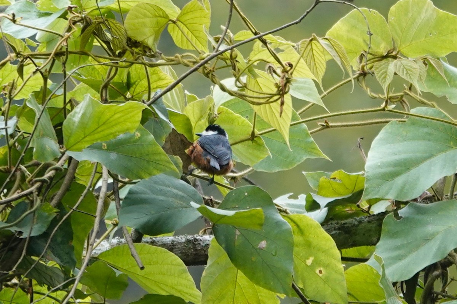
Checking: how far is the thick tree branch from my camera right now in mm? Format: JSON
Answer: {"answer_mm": 1402}
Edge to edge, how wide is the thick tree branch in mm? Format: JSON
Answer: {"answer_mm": 49}
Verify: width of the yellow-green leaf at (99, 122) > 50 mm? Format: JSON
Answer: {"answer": true}
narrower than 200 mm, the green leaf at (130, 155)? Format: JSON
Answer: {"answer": true}
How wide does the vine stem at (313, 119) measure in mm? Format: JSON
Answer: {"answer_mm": 5}
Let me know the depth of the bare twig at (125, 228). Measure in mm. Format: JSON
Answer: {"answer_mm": 1166}
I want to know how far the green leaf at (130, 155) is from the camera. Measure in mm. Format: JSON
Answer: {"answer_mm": 1178}
